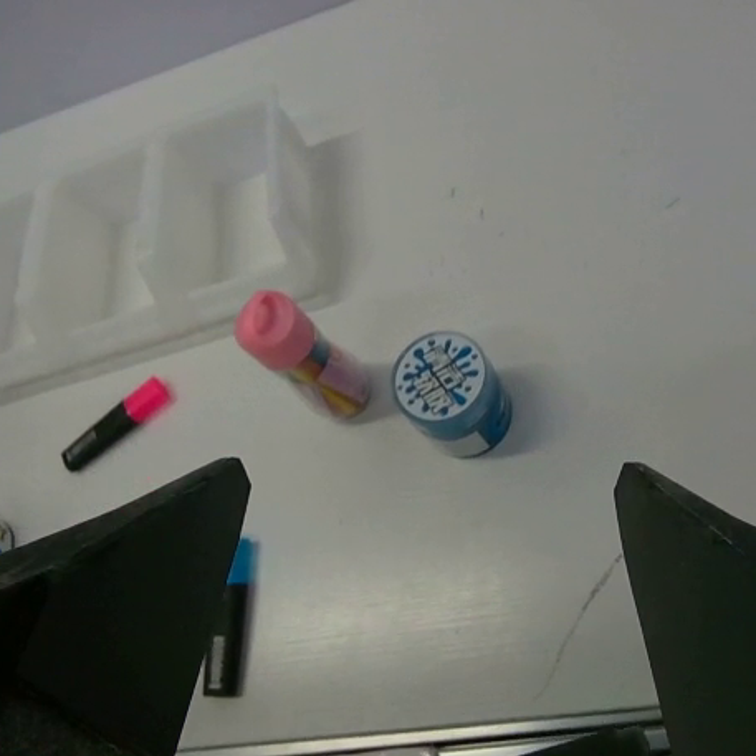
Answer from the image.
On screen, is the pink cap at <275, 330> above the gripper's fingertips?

yep

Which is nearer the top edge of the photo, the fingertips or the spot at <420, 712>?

the fingertips

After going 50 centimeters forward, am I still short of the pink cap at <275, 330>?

nope

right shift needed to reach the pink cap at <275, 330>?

nope

